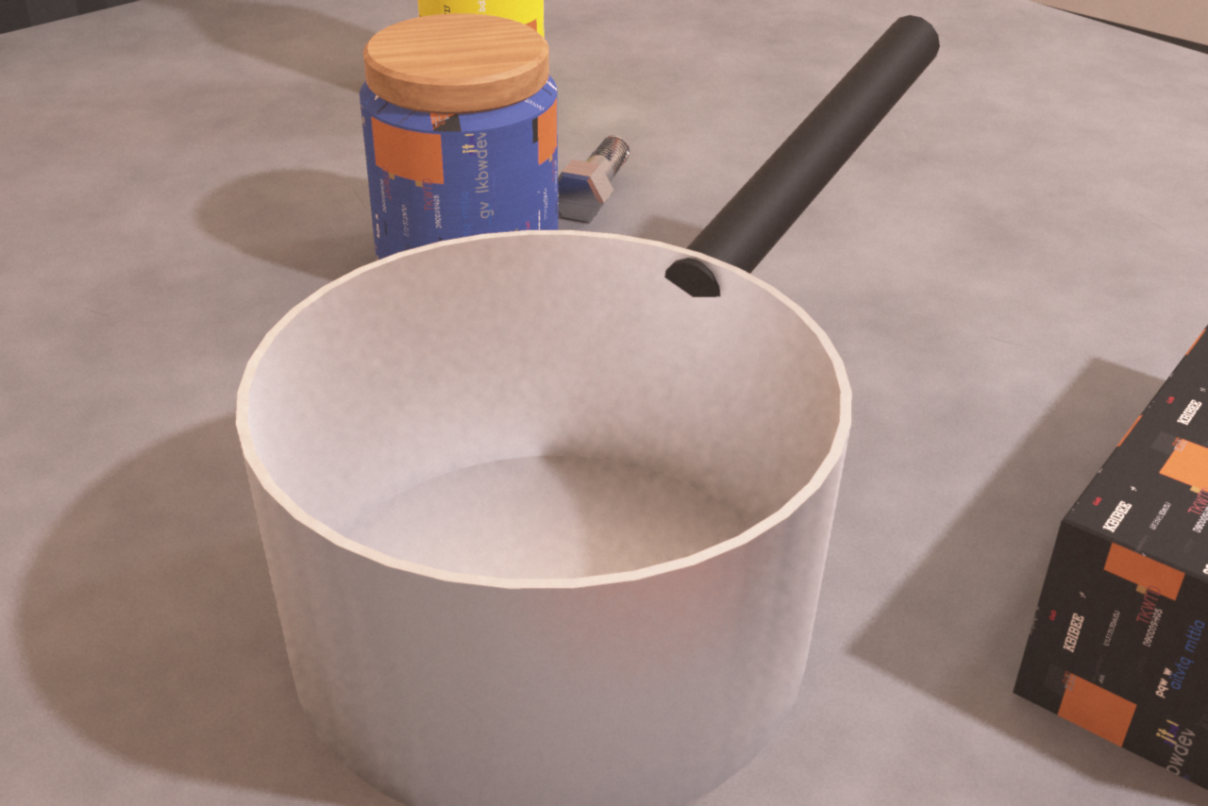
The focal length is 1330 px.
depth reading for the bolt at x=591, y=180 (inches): 24.8
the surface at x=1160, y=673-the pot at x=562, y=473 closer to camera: surface at x=1160, y=673
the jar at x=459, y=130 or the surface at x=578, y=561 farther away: jar at x=459, y=130
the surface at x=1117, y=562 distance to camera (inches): 14.1
